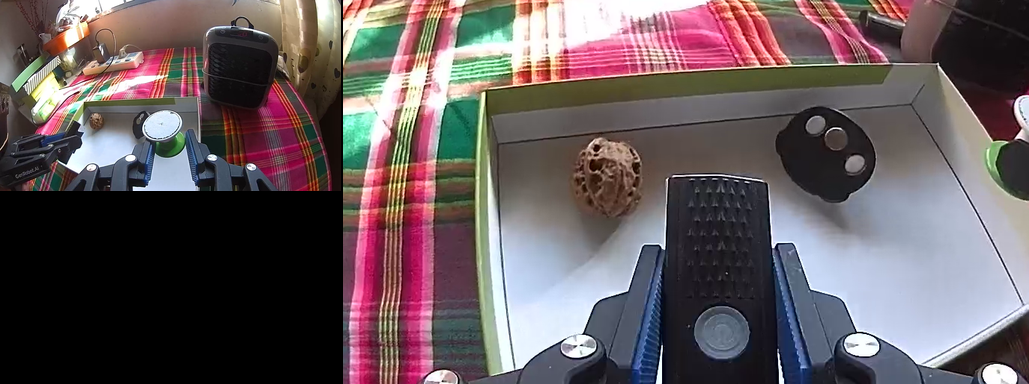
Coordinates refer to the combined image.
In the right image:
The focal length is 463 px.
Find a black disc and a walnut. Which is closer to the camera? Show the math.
Black disc: pixel (824, 153), depth ≈ 20.5 cm
Walnut: pixel (607, 174), depth ≈ 16.7 cm
Depths: 16.7 < 20.5
Closer to the camera: walnut
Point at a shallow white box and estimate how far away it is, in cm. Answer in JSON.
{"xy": [865, 261], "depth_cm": 19.6}
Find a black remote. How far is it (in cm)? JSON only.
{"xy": [719, 290], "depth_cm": 10.7}
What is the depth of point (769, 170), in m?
0.22
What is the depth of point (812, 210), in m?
0.21
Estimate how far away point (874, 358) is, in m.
0.07
